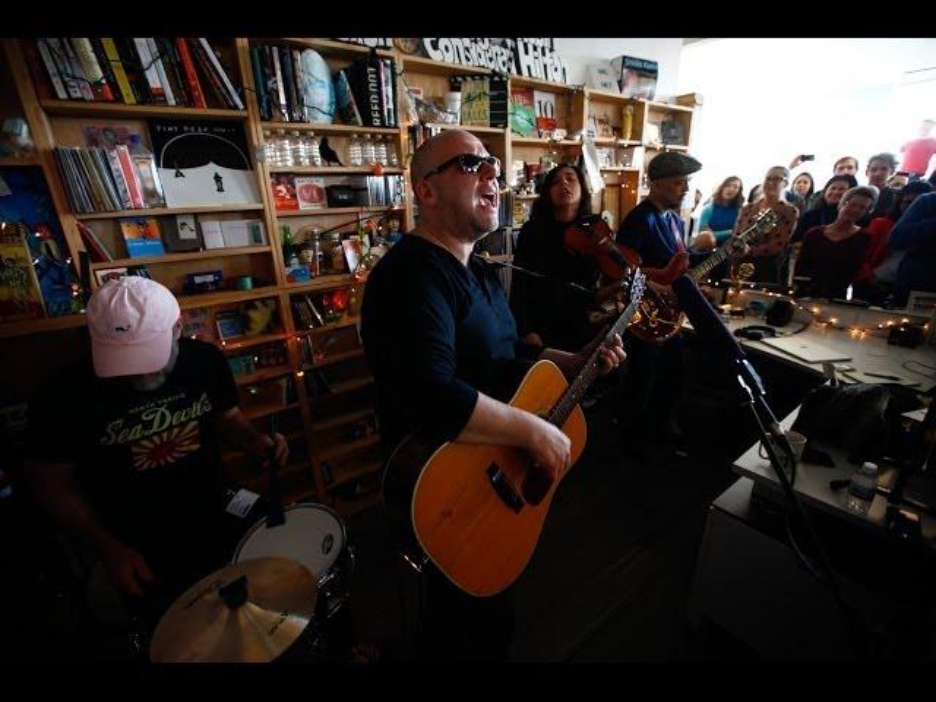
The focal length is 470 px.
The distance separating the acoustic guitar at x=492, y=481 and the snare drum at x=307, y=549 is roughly 0.61 m.
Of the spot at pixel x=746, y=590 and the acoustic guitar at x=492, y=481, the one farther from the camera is the spot at pixel x=746, y=590.
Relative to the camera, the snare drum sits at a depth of 1.39 m.
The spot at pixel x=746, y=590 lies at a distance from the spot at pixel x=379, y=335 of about 1.43 m.
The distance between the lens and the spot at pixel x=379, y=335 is 1.09 m.
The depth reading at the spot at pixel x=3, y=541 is 1.49 m.
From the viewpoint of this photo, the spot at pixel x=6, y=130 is 1.56 m away.
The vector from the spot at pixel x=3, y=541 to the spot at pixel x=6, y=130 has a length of 1.33 m.
